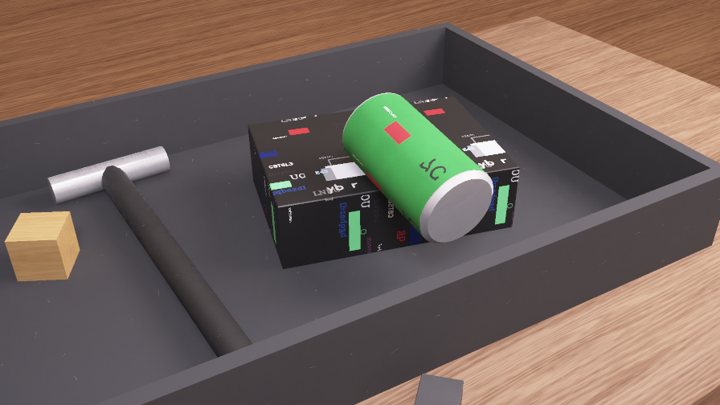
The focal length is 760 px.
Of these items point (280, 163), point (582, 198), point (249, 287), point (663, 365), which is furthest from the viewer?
point (582, 198)

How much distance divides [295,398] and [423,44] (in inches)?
20.67

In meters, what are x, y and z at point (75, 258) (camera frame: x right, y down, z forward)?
(-0.240, 0.047, 0.640)

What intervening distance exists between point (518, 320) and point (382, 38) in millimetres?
419

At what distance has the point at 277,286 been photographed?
61.0 cm

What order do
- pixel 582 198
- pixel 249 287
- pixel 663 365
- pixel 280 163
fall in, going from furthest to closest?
pixel 582 198 > pixel 280 163 > pixel 249 287 > pixel 663 365

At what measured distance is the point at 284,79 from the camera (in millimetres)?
816

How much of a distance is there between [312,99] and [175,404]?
1.574 feet

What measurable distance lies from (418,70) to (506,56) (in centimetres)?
12.3

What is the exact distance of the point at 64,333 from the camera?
1.859ft

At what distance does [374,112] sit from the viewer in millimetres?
596

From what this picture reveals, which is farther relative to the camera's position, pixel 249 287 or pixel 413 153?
pixel 249 287

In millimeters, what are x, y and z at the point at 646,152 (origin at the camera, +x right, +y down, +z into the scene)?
(255, -45, 674)

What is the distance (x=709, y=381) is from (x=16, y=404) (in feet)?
1.551

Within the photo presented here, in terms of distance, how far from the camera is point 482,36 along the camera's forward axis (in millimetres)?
1069

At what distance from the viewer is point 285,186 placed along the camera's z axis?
2.027ft

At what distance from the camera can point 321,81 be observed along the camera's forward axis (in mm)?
840

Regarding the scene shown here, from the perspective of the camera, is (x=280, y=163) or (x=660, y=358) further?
(x=280, y=163)

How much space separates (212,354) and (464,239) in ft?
0.793

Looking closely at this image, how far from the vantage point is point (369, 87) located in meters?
0.877

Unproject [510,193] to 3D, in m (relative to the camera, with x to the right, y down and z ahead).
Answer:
(0.130, -0.008, 0.654)

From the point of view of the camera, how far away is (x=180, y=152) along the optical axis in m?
0.794

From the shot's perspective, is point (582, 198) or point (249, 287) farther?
point (582, 198)
